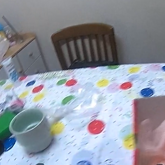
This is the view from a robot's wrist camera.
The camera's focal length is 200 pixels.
Which is the more faraway one, pixel (37,156) or pixel (138,45)? Pixel (138,45).
Which is the more faraway one, pixel (1,50) or pixel (45,86)? Pixel (1,50).
Which is the more faraway one, pixel (151,49) or pixel (61,77)? Pixel (151,49).
Where along the depth axis is pixel (24,20), counting from the camera in mm? No need to be exact. About 1416 mm.
What's the as-the-crow-flies distance from pixel (61,77) to pixel (37,156) in mm? No need to be exact. About 362 mm.
How far is pixel (1,50) located from pixel (45,86) in mm? No need to be exact. About 548 mm.
